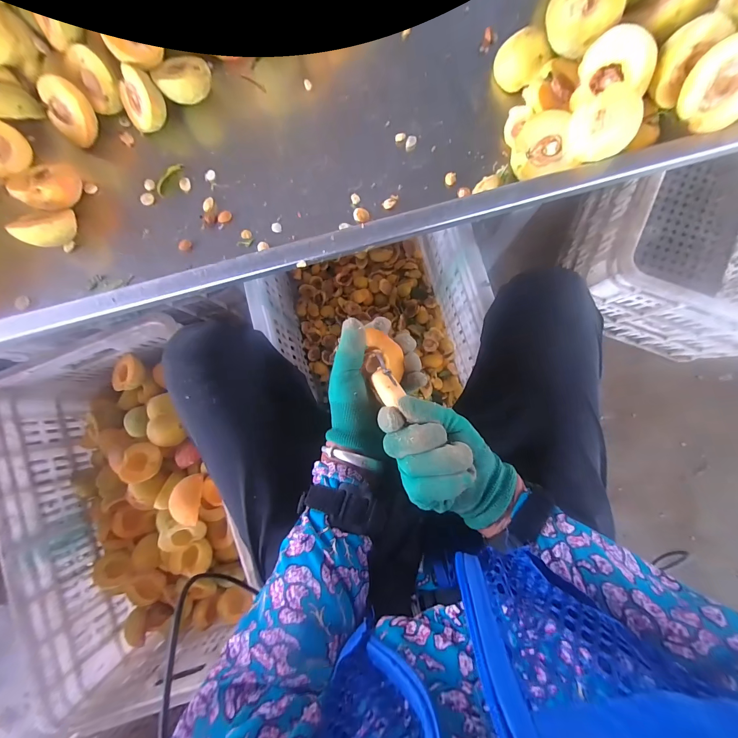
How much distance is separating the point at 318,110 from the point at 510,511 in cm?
48.8

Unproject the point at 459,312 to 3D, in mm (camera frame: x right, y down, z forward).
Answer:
(164, -102, 593)

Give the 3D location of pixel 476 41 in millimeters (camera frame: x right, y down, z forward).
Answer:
(128, -390, 391)

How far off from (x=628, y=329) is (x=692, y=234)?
289 millimetres

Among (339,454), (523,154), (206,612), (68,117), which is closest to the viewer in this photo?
(339,454)

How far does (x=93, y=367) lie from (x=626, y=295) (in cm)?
92.3

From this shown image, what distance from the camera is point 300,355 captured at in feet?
2.185

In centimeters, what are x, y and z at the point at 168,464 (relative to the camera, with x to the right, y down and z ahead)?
(-33.9, 16.1, 55.4)

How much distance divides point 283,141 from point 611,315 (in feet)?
2.181

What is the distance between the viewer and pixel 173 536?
511mm

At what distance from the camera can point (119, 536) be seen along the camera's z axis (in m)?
0.569

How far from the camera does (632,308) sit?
1.898 feet

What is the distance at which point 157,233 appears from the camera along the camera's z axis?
392 mm

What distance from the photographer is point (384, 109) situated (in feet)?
1.270

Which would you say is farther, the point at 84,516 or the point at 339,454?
the point at 84,516

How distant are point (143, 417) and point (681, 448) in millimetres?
1044

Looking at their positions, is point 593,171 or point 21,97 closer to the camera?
point 593,171

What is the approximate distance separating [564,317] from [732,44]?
0.240 metres

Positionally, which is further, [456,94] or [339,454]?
[456,94]

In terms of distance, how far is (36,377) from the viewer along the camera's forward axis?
537 mm

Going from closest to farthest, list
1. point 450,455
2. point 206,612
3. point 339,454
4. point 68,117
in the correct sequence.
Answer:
point 450,455
point 339,454
point 68,117
point 206,612

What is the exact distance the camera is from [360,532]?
0.938 feet

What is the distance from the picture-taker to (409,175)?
375 millimetres
